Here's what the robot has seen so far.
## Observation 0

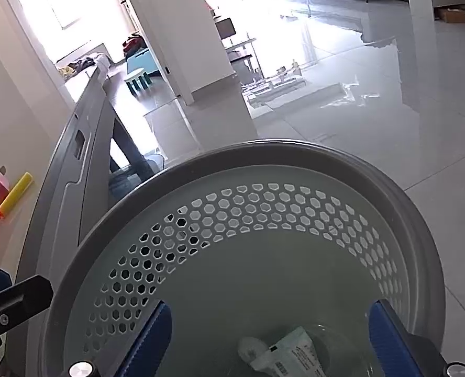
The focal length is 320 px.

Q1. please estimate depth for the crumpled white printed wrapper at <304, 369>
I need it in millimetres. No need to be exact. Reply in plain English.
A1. Roughly 313 mm.

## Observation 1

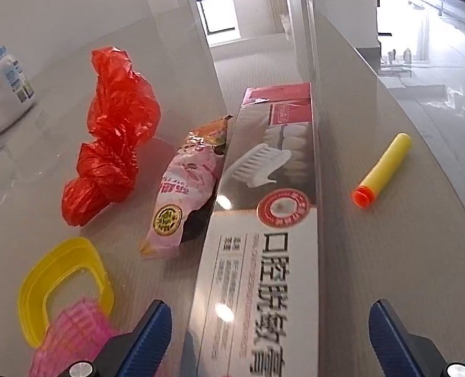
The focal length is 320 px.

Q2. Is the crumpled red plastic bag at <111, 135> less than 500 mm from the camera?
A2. Yes

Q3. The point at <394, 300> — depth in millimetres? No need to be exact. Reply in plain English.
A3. Approximately 139 mm.

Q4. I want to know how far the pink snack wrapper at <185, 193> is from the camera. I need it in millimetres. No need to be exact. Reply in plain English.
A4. Looks like 195 mm.

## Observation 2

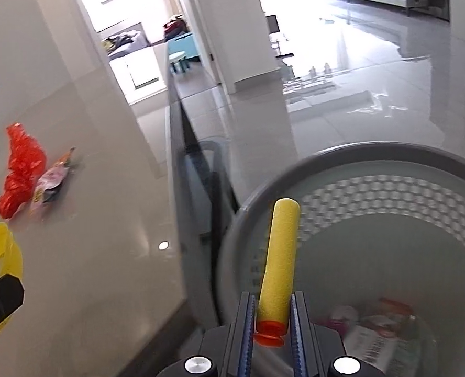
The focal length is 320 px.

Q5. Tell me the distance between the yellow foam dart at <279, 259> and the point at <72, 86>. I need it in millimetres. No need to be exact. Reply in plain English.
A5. About 1173 mm, straight-line.

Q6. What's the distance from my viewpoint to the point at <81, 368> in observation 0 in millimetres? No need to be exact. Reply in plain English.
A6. About 69 mm.

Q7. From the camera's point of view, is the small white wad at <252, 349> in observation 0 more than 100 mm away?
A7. Yes

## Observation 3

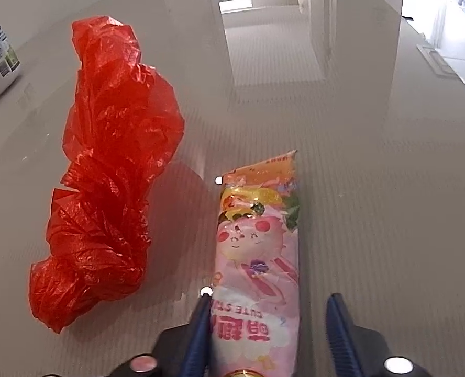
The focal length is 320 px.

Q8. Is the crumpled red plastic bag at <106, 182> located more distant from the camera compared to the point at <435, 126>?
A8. No

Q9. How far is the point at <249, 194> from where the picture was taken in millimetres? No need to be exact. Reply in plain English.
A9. Depth: 146 mm.

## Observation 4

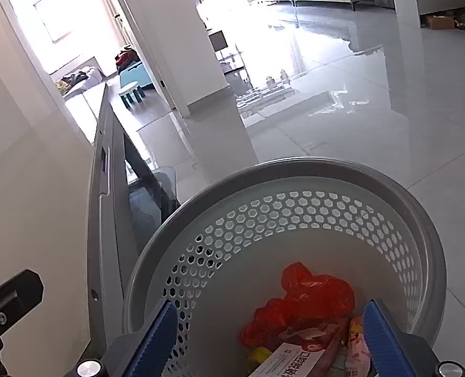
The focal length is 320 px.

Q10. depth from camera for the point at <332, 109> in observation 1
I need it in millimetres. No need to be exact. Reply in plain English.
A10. 271 mm, roughly.

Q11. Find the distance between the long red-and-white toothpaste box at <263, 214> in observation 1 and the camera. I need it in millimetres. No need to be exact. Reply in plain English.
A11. Roughly 151 mm.

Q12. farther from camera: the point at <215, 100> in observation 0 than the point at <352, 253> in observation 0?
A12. Yes

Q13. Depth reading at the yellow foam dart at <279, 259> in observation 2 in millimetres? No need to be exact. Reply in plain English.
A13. 130 mm.

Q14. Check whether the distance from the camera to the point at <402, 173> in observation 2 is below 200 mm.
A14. No

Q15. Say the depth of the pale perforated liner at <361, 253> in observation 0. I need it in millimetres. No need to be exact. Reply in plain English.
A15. It's about 228 mm away.

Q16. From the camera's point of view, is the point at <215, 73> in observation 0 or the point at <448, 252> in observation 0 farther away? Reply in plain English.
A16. The farther one is the point at <215, 73> in observation 0.

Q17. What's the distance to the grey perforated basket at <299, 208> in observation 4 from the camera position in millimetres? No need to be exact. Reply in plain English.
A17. That's 352 mm.

